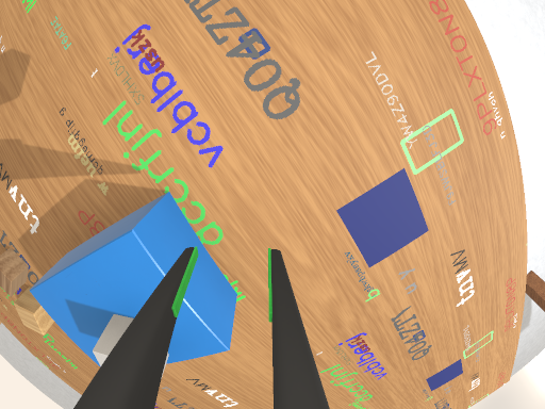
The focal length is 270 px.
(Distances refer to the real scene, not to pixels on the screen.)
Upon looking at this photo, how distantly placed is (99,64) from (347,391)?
1.438ft

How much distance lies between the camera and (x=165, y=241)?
0.508 feet

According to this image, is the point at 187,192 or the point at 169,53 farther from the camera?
the point at 187,192

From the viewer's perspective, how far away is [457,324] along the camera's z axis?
0.828ft

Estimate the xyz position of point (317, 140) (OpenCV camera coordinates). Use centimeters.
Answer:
(3.0, -4.3, 17.5)

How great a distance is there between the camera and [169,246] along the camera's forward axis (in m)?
0.157

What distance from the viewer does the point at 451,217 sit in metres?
0.199

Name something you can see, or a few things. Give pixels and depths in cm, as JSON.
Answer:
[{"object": "box", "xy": [134, 278], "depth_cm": 14.0}, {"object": "block", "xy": [33, 313], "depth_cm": 19.5}]

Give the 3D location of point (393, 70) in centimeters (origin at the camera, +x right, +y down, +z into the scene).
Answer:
(8.3, -9.1, 15.7)

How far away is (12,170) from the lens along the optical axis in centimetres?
17.5

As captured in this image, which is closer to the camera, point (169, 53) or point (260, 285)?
point (169, 53)

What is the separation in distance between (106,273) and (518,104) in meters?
1.843

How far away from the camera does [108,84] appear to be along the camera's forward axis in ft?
0.512

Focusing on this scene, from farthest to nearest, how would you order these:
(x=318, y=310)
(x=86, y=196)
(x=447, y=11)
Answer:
(x=318, y=310), (x=86, y=196), (x=447, y=11)

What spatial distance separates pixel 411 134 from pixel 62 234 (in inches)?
12.16

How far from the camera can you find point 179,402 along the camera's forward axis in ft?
0.986

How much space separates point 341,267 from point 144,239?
0.152 metres

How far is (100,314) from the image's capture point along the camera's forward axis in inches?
6.02
